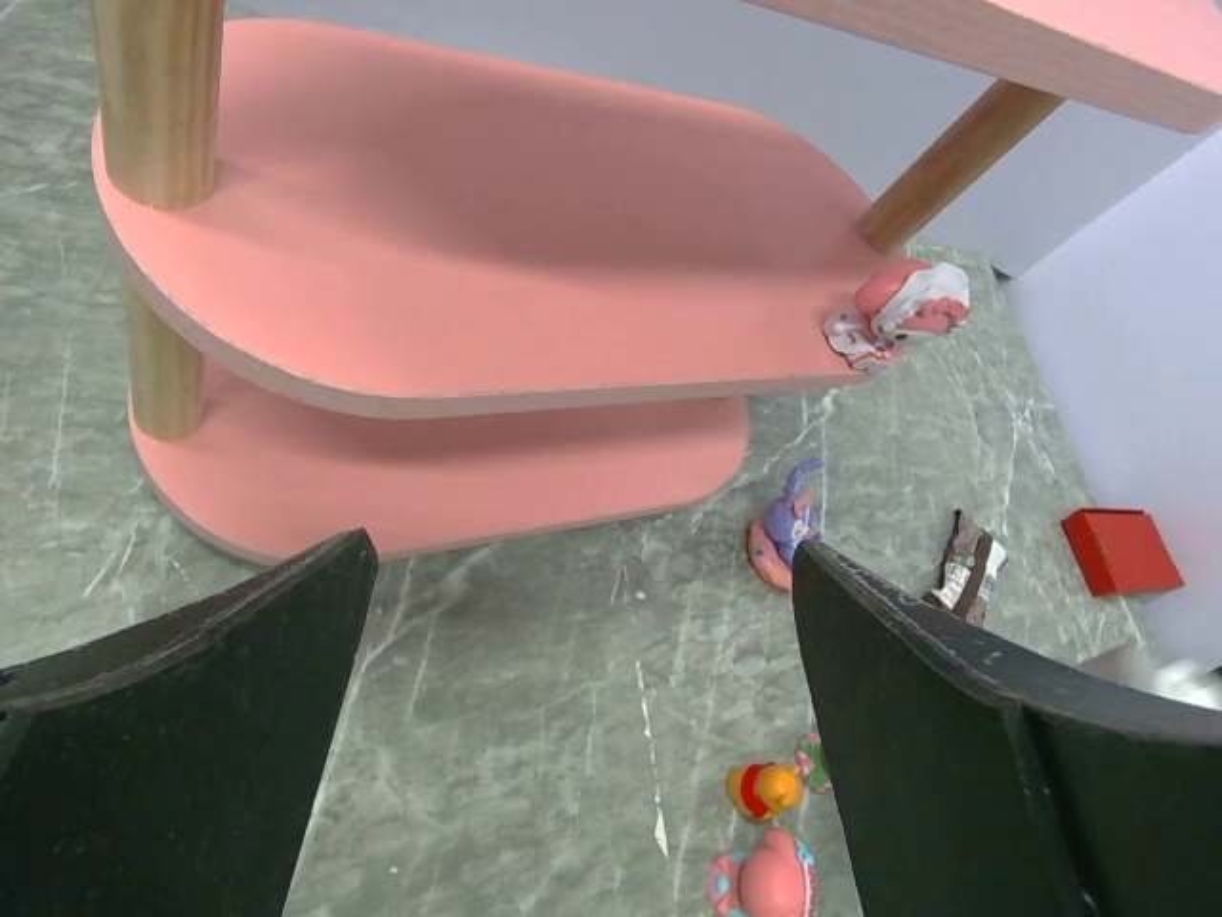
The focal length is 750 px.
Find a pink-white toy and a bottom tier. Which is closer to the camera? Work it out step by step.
Pink-white toy: pixel (913, 300), depth ≈ 32.2 cm
Bottom tier: pixel (277, 472), depth ≈ 38.3 cm
Comparison: 32.2 < 38.3
Closer: pink-white toy
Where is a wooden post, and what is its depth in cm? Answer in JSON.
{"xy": [1012, 109], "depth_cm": 35.5}
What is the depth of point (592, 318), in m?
0.297
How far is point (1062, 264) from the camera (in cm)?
90.7
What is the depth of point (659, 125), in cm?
38.3
